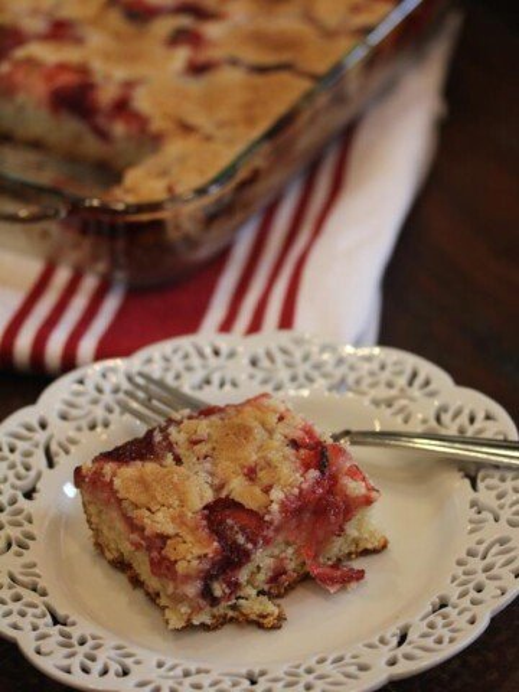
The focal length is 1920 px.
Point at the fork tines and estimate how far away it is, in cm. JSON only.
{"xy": [154, 400], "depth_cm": 73.0}
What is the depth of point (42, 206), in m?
0.828
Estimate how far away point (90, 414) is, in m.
0.728
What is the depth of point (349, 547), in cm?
66.6
